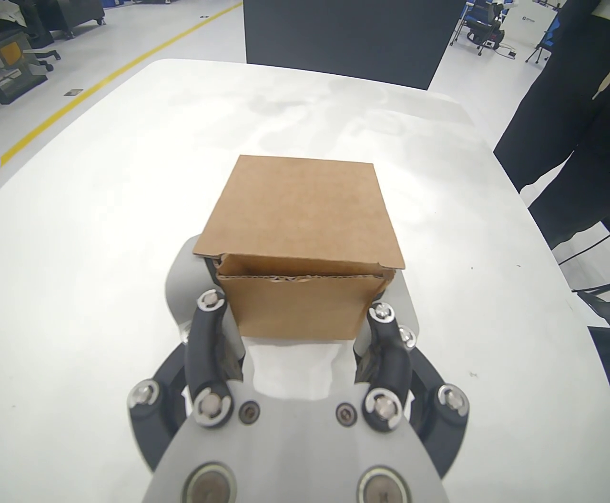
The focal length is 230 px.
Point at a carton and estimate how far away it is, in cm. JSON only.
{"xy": [300, 215], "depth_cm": 10.5}
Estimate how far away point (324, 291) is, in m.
0.099
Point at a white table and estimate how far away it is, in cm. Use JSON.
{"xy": [95, 191], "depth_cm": 22.2}
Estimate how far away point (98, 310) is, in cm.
16.1
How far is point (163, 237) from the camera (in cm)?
20.1
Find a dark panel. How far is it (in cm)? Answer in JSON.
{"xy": [344, 38], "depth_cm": 76.8}
